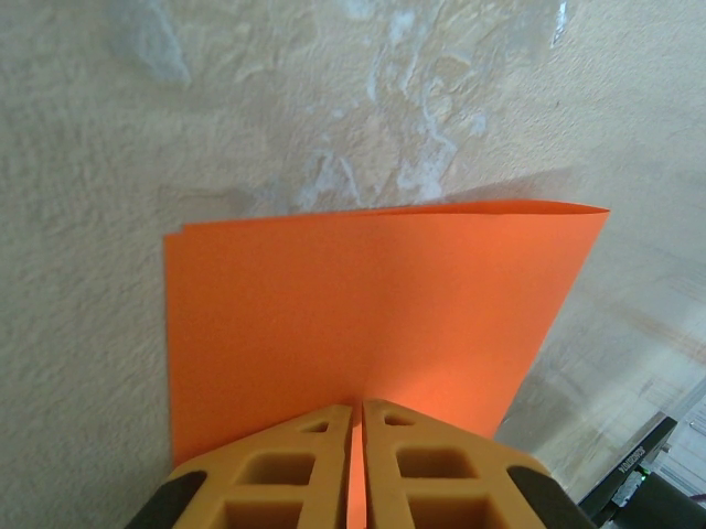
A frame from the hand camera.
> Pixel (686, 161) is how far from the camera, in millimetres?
Its depth is about 147 mm.
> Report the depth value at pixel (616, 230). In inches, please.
About 5.4 in.
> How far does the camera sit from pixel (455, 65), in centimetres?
It's 6.8 cm away.
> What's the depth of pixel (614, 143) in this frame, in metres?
About 0.110 m from the camera.
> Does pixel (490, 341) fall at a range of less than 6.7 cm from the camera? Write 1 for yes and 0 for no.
0
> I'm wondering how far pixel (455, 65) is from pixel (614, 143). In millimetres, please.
It comes to 68 mm.
